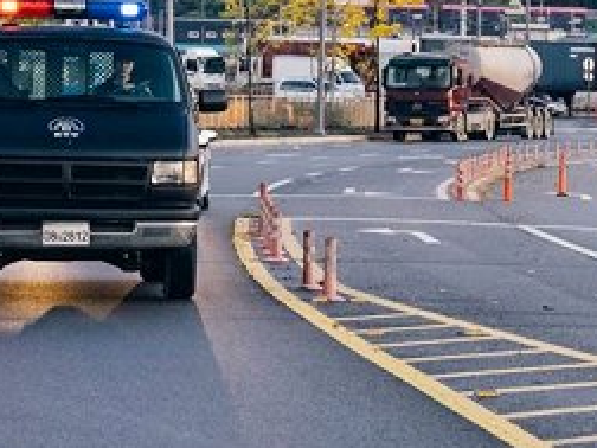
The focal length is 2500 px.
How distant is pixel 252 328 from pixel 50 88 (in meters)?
3.21

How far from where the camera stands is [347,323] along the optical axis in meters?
18.1

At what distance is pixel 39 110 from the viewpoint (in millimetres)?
18995

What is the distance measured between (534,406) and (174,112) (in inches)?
268

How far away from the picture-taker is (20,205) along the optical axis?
60.9ft

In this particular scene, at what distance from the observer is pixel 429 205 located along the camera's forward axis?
40.9m

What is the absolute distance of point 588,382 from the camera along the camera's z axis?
14440mm

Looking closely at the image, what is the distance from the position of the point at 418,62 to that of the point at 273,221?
52.9 m

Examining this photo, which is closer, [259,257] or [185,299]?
[185,299]

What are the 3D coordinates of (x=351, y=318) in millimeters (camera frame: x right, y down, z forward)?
(393, 698, 18476)

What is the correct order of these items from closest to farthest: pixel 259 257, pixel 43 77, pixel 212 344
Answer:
pixel 212 344 → pixel 43 77 → pixel 259 257

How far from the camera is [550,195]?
47.0m

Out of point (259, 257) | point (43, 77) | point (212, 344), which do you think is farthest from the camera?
point (259, 257)

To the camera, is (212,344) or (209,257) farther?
(209,257)

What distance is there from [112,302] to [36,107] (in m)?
1.67

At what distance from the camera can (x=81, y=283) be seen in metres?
21.5

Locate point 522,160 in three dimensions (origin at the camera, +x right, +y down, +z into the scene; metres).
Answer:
(5.66, -1.62, 63.16)

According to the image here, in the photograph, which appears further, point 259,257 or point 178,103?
point 259,257

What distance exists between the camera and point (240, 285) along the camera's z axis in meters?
21.6

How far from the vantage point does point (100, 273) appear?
2252 cm

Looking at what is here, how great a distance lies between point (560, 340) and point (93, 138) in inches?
155

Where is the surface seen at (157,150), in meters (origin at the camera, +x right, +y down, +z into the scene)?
(-1.05, -0.55, 18.69)

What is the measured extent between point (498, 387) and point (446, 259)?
1256 centimetres
